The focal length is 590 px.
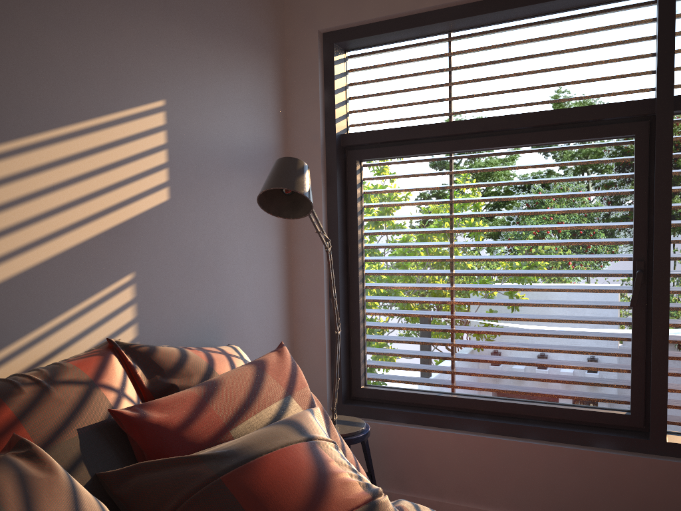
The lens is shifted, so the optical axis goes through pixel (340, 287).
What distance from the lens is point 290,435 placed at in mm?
1523

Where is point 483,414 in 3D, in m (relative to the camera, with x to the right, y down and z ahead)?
(0.69, 0.61, 2.83)

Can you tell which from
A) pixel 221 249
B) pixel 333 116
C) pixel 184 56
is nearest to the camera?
pixel 184 56

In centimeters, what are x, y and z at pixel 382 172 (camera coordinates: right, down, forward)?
(21, -58, 298)

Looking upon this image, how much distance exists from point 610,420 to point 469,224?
107 centimetres

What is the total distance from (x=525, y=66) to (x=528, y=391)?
1481 mm

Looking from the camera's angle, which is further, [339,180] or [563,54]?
[339,180]

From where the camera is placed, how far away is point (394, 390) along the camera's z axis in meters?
3.01

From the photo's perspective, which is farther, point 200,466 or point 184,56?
point 184,56

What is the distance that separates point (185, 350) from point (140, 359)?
183 mm

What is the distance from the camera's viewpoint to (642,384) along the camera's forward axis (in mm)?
2486

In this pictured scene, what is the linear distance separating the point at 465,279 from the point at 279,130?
1.18m

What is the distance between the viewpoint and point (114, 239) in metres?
2.03

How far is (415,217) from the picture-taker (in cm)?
293

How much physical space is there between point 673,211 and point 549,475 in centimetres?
123

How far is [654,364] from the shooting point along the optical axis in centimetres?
239

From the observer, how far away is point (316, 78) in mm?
2916

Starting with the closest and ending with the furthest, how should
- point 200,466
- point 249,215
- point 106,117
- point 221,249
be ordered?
1. point 200,466
2. point 106,117
3. point 221,249
4. point 249,215

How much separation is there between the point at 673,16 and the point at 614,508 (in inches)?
77.9

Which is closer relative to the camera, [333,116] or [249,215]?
[249,215]

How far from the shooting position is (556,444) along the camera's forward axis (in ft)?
8.42

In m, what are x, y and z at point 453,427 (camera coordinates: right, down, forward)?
(0.54, 0.66, 2.79)

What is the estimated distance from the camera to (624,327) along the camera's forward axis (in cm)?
254
